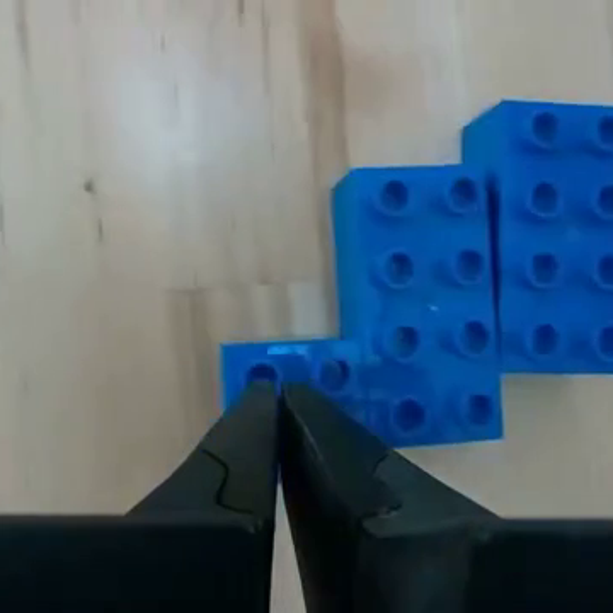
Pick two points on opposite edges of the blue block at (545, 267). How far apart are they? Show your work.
Physical size ≈ 6.0 cm
Edge pixels: (545, 103), (545, 372)
Size in pixels = 372 − 103 = 269 px
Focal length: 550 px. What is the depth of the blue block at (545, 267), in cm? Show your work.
Depth = focal length × physical size / size in pixels = 550 × 6.0 / 269 = 12.3 cm
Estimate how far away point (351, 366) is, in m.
0.119
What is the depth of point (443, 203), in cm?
12.2
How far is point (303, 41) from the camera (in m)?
0.142
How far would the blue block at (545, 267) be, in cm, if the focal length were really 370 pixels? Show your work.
Depth = focal length × physical size / size in pixels = 370 × 6.0 / 269 = 8.3 cm
